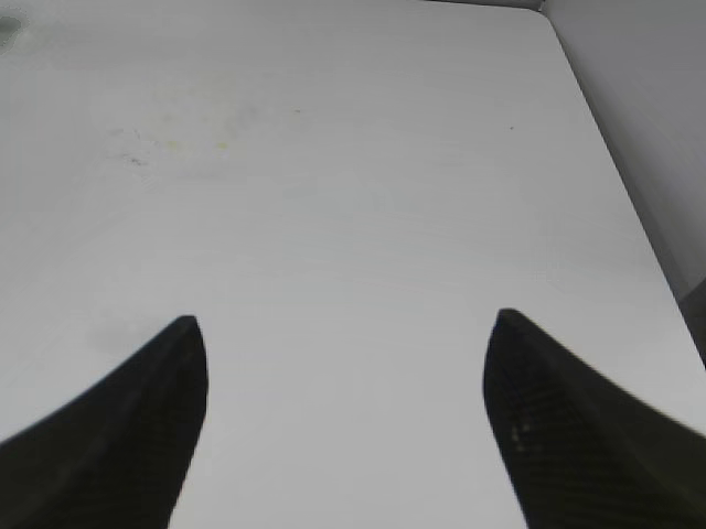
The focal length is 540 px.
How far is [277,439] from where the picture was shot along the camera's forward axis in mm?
305

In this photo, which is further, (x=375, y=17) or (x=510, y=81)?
(x=375, y=17)

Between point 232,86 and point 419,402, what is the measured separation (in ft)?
1.08

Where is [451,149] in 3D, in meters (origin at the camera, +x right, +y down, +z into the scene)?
(0.083, -0.082, 0.468)

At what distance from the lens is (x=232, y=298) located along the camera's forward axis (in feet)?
1.18

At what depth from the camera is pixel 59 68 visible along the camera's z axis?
1.606ft

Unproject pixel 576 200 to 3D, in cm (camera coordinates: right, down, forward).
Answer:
(18.0, -3.6, 44.2)

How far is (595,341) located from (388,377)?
143mm

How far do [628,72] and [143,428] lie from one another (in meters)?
0.54

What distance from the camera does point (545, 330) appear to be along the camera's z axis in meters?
0.36

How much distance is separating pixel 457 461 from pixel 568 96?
1.239ft

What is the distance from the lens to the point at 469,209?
426mm

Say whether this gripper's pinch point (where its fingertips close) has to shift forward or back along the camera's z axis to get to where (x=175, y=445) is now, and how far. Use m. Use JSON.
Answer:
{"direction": "back", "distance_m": 0.020}

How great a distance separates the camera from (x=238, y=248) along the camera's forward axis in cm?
38.4

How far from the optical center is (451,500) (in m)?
0.29

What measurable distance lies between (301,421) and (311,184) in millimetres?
189

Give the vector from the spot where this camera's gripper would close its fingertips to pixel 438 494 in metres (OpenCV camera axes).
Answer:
(0.046, 0.109, 0.173)

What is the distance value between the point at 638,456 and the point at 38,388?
12.95 inches

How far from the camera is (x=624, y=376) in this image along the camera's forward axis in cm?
34.7

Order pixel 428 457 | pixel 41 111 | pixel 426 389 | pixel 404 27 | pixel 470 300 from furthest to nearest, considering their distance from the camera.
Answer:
pixel 404 27, pixel 41 111, pixel 470 300, pixel 426 389, pixel 428 457

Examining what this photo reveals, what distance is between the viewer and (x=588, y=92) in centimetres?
56.2

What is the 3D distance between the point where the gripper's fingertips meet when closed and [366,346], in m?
0.23

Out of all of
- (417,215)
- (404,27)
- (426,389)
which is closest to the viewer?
(426,389)

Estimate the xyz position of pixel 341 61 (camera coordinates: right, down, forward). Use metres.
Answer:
(-0.014, -0.181, 0.535)

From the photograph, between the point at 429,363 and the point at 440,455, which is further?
the point at 429,363

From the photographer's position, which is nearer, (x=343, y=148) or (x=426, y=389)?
(x=426, y=389)

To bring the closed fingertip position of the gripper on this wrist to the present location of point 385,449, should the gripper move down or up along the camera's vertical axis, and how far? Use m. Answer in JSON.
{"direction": "down", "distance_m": 0.090}
